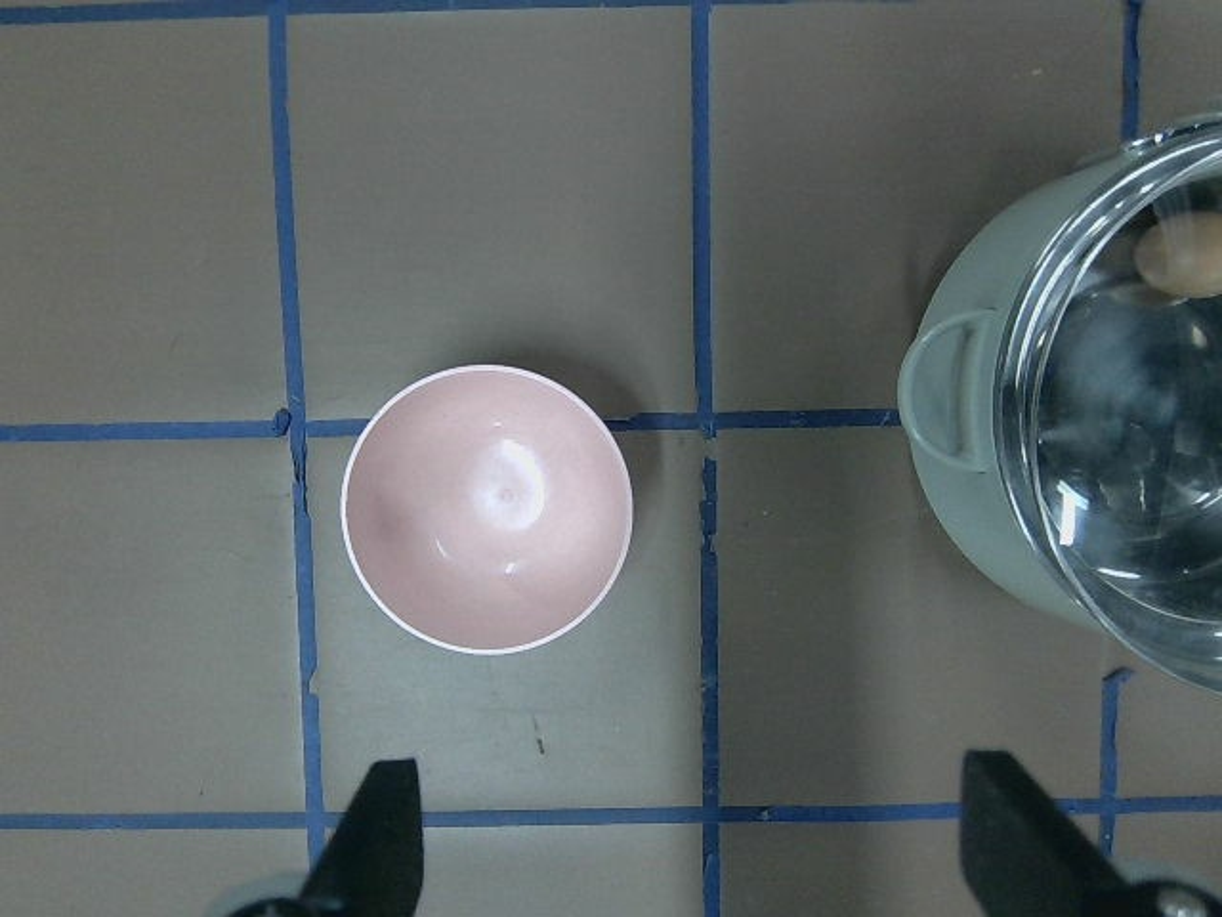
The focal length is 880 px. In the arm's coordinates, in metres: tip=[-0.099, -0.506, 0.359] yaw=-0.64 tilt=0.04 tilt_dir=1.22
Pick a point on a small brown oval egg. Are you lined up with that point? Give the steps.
Small brown oval egg: pixel (1177, 256)
Spot straight below the gripper: (644, 515)
Gap right in the picture: about 0.265 m
Gap up in the picture: about 0.135 m
Picture right, in the arm's axes = (cos(yaw), sin(yaw)) = (cos(-0.64), sin(-0.64)) = (0.802, -0.597)
Picture up, in the arm's axes = (-sin(yaw), cos(yaw)) = (0.597, 0.802)
Move = gap right * picture right + gap up * picture up = 0.265 * (0.802, -0.597) + 0.135 * (0.597, 0.802) = (0.293, -0.050) m
Target = tip + move = (-0.099, -0.506) + (0.293, -0.050) = (0.194, -0.556) m
Length of the move = sqrt(0.293^2 + (-0.050)^2) = 0.297 m
Lined up (within 0.02 m)? 0.297 >= 0.02, so no
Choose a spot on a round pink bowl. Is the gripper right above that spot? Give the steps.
Round pink bowl: pixel (485, 505)
Spot straight below the gripper: (644, 515)
Gap right in the picture: about -0.092 m
Gap up in the picture: about 0.008 m
Picture right, in the arm's axes = (cos(yaw), sin(yaw)) = (cos(-0.64), sin(-0.64)) = (0.802, -0.597)
Picture up, in the arm's axes = (-sin(yaw), cos(yaw)) = (0.597, 0.802)
Move = gap right * picture right + gap up * picture up = -0.092 * (0.802, -0.597) + 0.008 * (0.597, 0.802) = (-0.069, 0.061) m
Target = tip + move = (-0.099, -0.506) + (-0.069, 0.061) = (-0.168, -0.445) m
Length of the move = sqrt((-0.069)^2 + 0.061^2) = 0.092 m
Lined up (within 0.02 m)? 0.092 >= 0.02, so no
